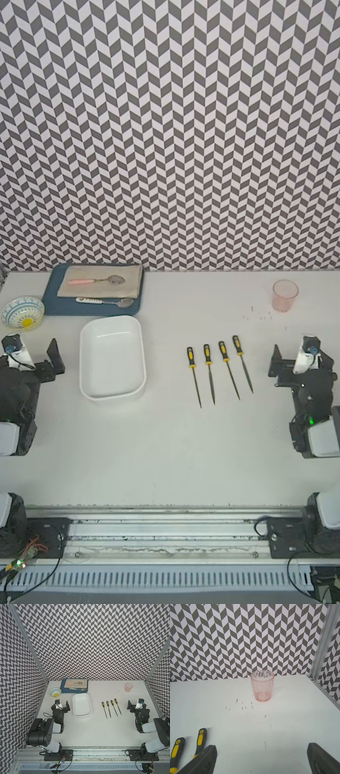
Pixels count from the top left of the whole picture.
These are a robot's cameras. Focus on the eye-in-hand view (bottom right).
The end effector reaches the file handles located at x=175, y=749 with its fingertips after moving 6 in left, 4 in down and 2 in forward.
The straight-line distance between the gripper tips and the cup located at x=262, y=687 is 8 in.
